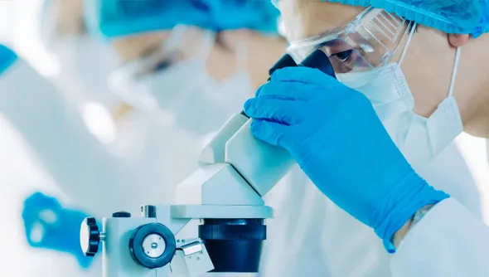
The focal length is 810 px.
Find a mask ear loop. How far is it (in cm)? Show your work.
Location: (454, 71)
Edge pixels: (450, 96), (459, 46)
Span in pixels = sqrt((459 - 450)^2 + (96 - 46)^2) = 51 px
True span ≈ 4.6 cm
Depth = focal length * true span / span in pixels = 810 * 4.6 / 51 = 73.1 cm
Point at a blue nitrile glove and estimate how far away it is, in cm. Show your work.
Location: (341, 147)
Edge pixels: (269, 82), (412, 215)
Span in pixels = sqrt((412 - 269)^2 + (215 - 82)^2) = 195 px
True span ≈ 15.9 cm
Depth = focal length * true span / span in pixels = 810 * 15.9 / 195 = 66.0 cm
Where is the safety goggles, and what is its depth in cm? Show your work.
Location: (358, 42)
Edge pixels: (293, 57), (411, 27)
Span in pixels = sqrt((411 - 293)^2 + (57 - 27)^2) = 122 px
True span ≈ 10.8 cm
Depth = focal length * true span / span in pixels = 810 * 10.8 / 122 = 71.7 cm
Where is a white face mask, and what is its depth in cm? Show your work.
Location: (187, 90)
Edge pixels: (114, 89), (252, 90)
Span in pixels = sqrt((252 - 114)^2 + (90 - 89)^2) = 138 px
True span ≈ 15.5 cm
Depth = focal length * true span / span in pixels = 810 * 15.5 / 138 = 91.0 cm
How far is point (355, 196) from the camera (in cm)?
66.0
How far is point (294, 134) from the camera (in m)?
0.659
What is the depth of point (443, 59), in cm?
73.4
